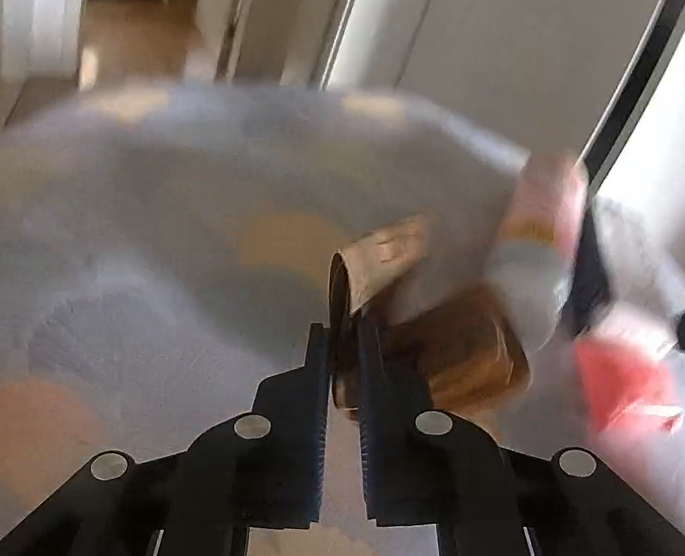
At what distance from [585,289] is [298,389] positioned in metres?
0.22

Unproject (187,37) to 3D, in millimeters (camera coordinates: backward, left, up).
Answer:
(-2501, 992, 1492)

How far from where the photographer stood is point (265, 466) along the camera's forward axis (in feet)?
0.24

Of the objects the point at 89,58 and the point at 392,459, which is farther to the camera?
the point at 89,58

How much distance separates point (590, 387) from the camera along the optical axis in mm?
202

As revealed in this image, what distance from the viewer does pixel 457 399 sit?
133 millimetres

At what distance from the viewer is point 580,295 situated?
25.3 centimetres

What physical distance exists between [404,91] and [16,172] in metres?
1.02

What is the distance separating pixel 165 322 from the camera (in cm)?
16.7

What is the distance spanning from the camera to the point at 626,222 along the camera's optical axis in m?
0.29

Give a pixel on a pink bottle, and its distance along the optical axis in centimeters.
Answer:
[539, 211], 23.4 centimeters

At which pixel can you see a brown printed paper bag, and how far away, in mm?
[464, 356], 132 mm

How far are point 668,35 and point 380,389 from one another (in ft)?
2.29

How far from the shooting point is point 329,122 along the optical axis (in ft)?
1.03

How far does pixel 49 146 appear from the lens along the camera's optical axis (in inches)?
8.06

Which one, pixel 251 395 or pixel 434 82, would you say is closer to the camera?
pixel 251 395

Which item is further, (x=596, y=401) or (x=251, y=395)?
(x=596, y=401)

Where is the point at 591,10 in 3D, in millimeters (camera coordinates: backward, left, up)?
(-570, -406, 418)

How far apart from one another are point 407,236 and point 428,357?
0.126 ft
